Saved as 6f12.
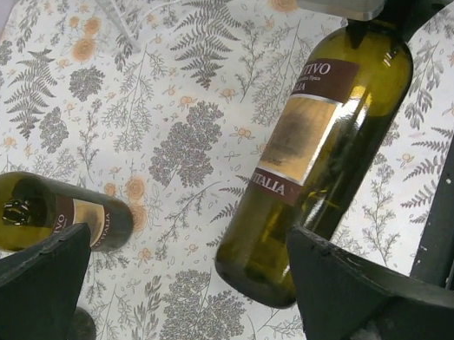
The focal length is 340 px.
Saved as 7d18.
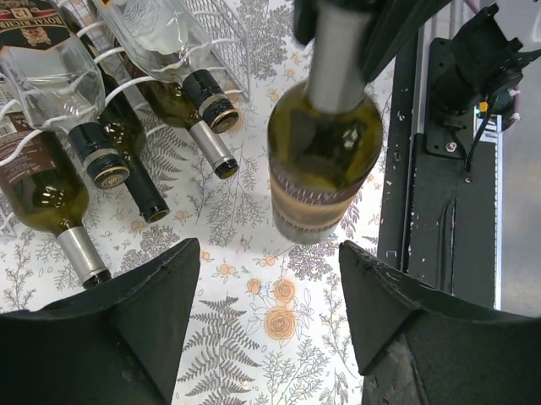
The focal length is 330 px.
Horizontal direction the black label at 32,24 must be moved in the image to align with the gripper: right.
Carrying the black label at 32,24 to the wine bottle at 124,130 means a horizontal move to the right in the frame.
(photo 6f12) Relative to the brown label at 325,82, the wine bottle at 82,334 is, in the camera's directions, 0.227 m left, 0.255 m down and 0.202 m forward.
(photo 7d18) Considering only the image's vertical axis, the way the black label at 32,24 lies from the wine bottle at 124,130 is up.
